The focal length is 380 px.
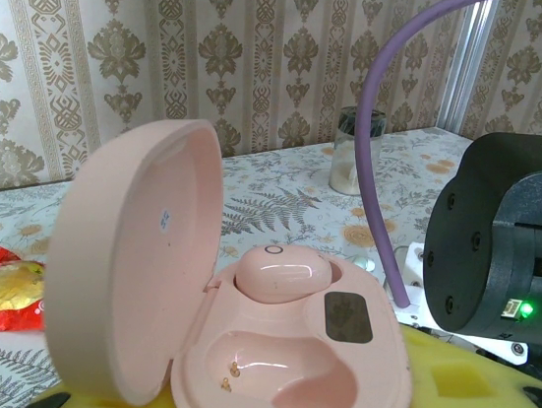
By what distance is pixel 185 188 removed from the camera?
3.31 inches

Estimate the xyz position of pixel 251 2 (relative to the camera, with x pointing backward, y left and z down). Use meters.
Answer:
(-0.552, 0.028, -0.290)

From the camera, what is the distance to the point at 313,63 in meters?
0.65

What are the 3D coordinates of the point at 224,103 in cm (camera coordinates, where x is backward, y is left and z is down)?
(-60.0, 7.1, -15.5)

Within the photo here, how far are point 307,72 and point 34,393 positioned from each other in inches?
22.48

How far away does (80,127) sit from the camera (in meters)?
0.51

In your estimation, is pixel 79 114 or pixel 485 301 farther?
pixel 79 114

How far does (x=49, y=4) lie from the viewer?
44.0 centimetres

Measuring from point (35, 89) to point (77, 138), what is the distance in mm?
74

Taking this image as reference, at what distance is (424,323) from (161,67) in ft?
1.55

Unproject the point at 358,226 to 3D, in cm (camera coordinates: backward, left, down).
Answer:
(-46.3, -10.7, 2.7)

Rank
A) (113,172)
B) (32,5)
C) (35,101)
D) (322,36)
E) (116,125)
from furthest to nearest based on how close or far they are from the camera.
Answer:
(322,36)
(116,125)
(35,101)
(32,5)
(113,172)

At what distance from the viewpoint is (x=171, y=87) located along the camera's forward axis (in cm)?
54.8

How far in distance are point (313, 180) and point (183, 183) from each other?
0.49 meters

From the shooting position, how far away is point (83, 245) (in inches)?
1.82

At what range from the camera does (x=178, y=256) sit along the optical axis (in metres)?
0.08

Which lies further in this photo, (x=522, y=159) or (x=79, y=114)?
(x=79, y=114)

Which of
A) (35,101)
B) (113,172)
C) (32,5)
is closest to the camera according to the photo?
(113,172)

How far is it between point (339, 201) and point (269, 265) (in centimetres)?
44.6

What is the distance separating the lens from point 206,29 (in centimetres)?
53.6

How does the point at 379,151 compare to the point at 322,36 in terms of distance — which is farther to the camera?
the point at 322,36

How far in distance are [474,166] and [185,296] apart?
0.11 metres

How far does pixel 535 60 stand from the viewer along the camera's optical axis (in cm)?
71.4
